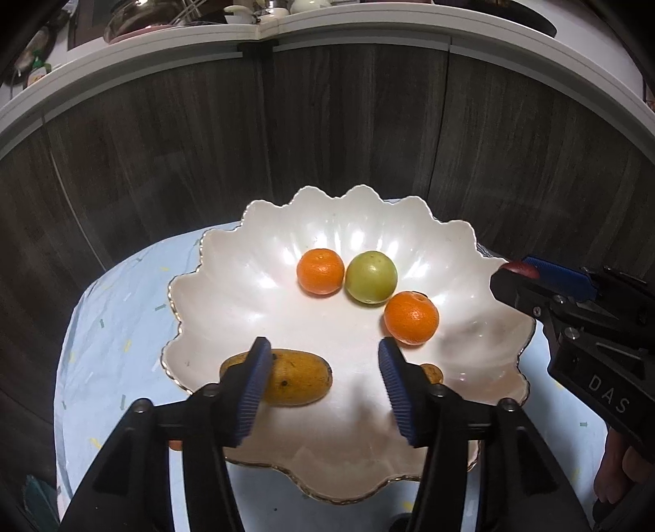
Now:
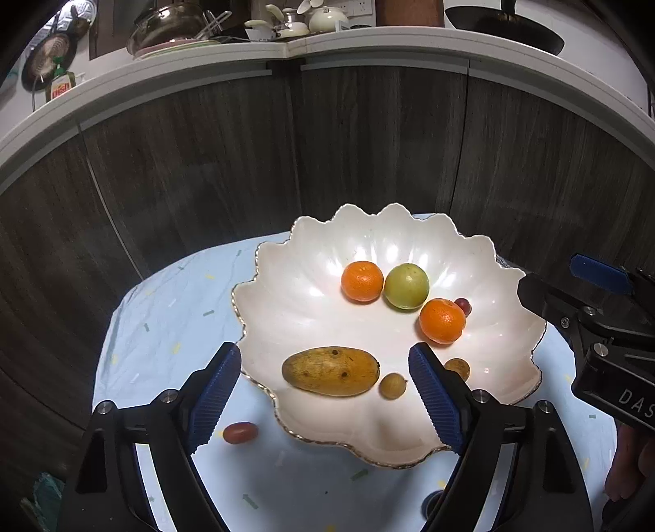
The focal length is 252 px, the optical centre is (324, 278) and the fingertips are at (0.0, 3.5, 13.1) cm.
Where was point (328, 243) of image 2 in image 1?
[284, 229]
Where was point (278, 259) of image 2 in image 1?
[226, 247]
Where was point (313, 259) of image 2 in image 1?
[267, 247]
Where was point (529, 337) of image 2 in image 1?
[515, 340]
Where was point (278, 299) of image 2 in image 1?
[224, 292]
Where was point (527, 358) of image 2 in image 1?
[512, 365]
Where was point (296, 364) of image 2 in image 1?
[229, 368]
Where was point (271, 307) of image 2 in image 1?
[215, 301]
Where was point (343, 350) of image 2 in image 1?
[284, 353]
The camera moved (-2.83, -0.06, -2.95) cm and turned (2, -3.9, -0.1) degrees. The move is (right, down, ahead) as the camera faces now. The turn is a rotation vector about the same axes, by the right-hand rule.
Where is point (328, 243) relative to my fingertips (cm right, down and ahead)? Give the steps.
Same point in image 1: (284, 229)
Lens distortion: small
With the camera's turn undone = (284, 229) rotated by (-2, 3.9, 0.1) degrees = (302, 238)
Shift in x = 302 − 328 = -26 px
Pixels from centre = 302 − 324 = -22 px
Depth = (focal length × move right − pixels from centre × move ahead) / shift = (252 × (-2.83) − (-22) × (-2.95)) / (-26) = (-713.16 − 64.9) / (-26) = -778.06 / (-26) = 29.9 cm
Right of the camera = (x − centre x) × depth / focal length = (328 − 324) × 29.9 / 252 = 0.5 cm
Down from the camera = (y − centre y) × depth / focal length = (243 − 278) × 29.9 / 252 = -4.2 cm
Offset = (right, down, depth) − fingertips = (0.5, -4.2, 29.9) − (0.0, 3.5, 13.1) = (0.5, -7.7, 16.8) cm
If I closed now, would that point be between the fingertips? no
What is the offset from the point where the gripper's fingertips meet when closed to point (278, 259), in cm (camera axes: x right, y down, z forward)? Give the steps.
Same point in image 1: (226, 247)
Lens distortion: too large to triangulate
Depth by eye ≈ 25.9 cm
Right of the camera = (x − centre x) × depth / focal length = (278 − 324) × 25.9 / 252 = -4.7 cm
Down from the camera = (y − centre y) × depth / focal length = (259 − 278) × 25.9 / 252 = -2.0 cm
Offset = (right, down, depth) − fingertips = (-4.7, -2.0, 25.9) − (0.0, 3.5, 13.1) = (-4.7, -5.5, 12.8) cm
If I closed now, would that point be between the fingertips? no
